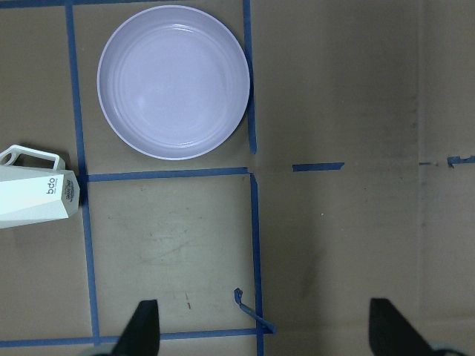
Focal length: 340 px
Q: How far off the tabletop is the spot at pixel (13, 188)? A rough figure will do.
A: Measured up from the tabletop, the spot at pixel (13, 188) is at 66 millimetres.
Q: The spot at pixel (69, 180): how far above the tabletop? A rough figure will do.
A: The spot at pixel (69, 180) is 34 millimetres above the tabletop.
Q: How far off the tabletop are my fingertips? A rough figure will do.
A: The fingertips are 333 millimetres off the tabletop.
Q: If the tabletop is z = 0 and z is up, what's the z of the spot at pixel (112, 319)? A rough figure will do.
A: Measured up from the tabletop, the spot at pixel (112, 319) is at 0 millimetres.
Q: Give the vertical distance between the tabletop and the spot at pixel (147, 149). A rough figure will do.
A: The spot at pixel (147, 149) is 20 millimetres above the tabletop.
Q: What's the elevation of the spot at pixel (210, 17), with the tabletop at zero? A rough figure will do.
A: The spot at pixel (210, 17) is 23 millimetres above the tabletop.
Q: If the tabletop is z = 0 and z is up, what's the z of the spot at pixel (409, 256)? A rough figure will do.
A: Relative to the tabletop, the height of the spot at pixel (409, 256) is 0 millimetres.
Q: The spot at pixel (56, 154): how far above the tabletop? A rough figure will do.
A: Relative to the tabletop, the height of the spot at pixel (56, 154) is 17 millimetres.
